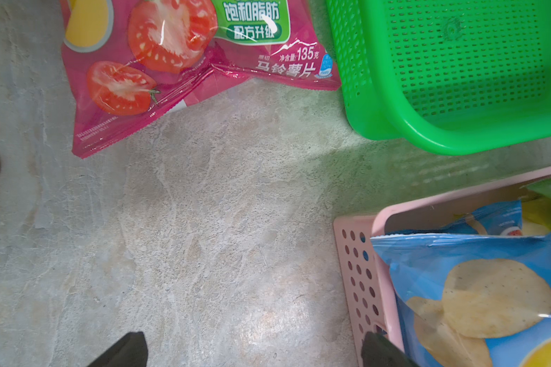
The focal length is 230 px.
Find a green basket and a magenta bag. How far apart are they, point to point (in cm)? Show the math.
Green basket: at (471, 68), depth ~ 28.3 cm
Magenta bag: at (158, 47), depth ~ 14.0 cm
Gap across the image ~ 32.5 cm
Depth gap = 28.3 - 14.0 = 14.3 cm
Straight-line distance = sqrt(gap across the image**2 + depth gap**2) = sqrt(32.5**2 + 14.3**2) = 35.5 cm
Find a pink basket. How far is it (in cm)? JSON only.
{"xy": [361, 227], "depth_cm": 18.7}
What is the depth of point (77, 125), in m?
0.159
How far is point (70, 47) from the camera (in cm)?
14.0
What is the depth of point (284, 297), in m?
0.238
